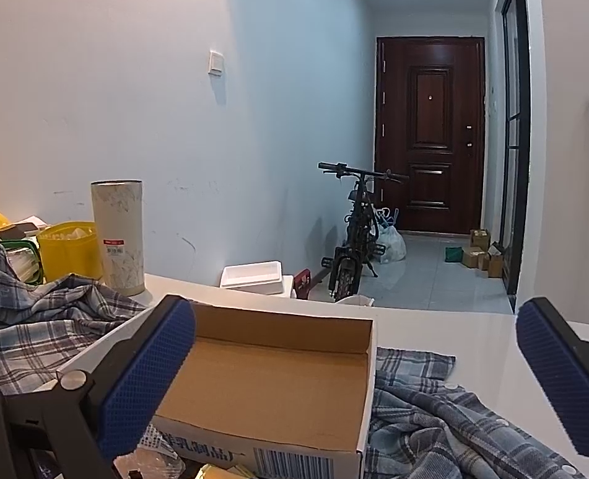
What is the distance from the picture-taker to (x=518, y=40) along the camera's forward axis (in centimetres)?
195.4

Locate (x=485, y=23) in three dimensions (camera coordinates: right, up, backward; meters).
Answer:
(2.014, 2.298, -3.229)

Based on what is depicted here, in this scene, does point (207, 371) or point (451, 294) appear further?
point (451, 294)

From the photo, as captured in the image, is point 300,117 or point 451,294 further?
point 451,294

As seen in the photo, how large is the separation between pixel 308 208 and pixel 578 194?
167.9cm

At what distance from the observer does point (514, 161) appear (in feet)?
7.680

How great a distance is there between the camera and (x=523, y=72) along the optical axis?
1946 mm

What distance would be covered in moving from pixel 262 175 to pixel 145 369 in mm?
1836

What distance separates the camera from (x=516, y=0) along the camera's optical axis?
6.086 feet

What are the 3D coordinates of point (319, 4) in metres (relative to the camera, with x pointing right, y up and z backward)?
(0.127, 1.584, -2.226)

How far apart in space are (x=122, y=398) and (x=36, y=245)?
0.695m

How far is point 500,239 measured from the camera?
2.811 metres

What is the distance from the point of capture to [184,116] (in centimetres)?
128.5

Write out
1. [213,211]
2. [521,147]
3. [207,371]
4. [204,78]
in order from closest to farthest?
1. [207,371]
2. [204,78]
3. [213,211]
4. [521,147]

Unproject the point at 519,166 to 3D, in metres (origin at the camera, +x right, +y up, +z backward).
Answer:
(1.459, 0.446, -2.140)

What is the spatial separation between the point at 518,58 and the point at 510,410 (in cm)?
250.0

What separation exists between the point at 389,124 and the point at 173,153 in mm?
3242

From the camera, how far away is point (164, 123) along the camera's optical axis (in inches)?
47.03

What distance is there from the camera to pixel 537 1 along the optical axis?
106.6 centimetres

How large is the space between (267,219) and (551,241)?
53.41 inches

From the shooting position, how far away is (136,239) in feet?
1.779

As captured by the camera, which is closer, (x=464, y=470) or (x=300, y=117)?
(x=464, y=470)

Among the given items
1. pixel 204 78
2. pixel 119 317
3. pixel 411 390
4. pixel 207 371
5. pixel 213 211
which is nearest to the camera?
pixel 411 390
